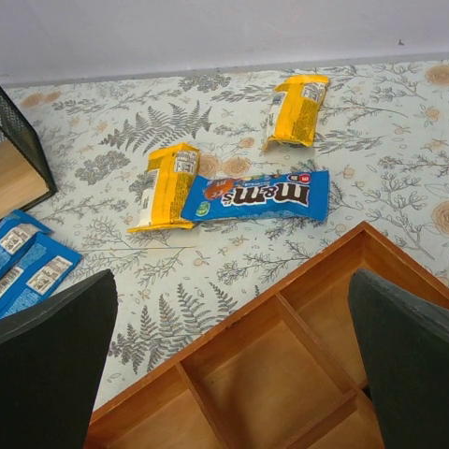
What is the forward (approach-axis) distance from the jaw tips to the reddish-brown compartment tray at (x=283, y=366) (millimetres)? 33
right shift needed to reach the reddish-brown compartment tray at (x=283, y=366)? yes
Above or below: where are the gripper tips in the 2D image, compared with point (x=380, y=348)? above
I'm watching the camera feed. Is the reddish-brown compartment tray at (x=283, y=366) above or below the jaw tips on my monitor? below
